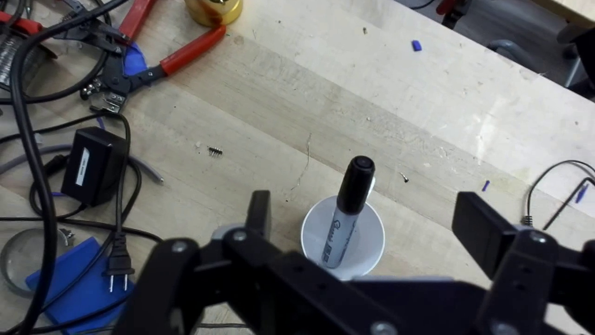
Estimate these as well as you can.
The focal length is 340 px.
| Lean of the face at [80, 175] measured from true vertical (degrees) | 67 |
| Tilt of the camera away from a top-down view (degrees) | 10 |
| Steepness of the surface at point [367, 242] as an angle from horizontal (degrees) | 46 |
